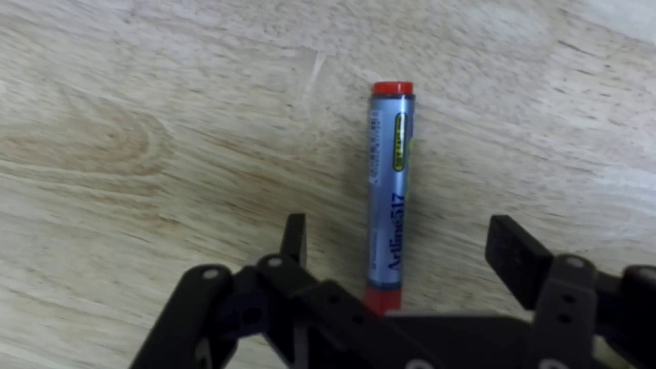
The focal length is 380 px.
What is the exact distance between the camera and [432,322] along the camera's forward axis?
94 mm

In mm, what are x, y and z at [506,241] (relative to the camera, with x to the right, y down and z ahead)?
(68, 21, 145)

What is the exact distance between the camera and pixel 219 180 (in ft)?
0.590

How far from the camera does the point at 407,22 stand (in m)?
0.165

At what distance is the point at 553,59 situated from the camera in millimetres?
169

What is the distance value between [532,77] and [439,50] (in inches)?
1.74

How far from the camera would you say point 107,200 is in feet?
0.596

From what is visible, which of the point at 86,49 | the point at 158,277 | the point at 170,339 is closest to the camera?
the point at 170,339

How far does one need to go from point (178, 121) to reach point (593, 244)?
8.29 inches

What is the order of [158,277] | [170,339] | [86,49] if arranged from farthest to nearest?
[158,277] → [86,49] → [170,339]

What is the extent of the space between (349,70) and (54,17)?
0.131 metres

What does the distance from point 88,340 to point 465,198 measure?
208 millimetres

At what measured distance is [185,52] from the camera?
16.7 centimetres

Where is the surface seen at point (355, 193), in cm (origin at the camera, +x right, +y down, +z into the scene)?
(1.2, 0.4, 18.2)

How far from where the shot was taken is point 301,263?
0.130 meters

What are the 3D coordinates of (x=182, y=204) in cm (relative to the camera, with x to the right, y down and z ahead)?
(-7.2, 0.9, 18.2)

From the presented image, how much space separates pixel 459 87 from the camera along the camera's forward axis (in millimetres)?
171

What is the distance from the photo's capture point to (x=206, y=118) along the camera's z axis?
0.569 feet

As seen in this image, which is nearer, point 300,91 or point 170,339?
point 170,339

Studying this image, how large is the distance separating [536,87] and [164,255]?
19.5 centimetres

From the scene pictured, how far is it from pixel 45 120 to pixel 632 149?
27.4cm

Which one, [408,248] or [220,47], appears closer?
[220,47]

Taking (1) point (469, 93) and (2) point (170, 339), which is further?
(1) point (469, 93)
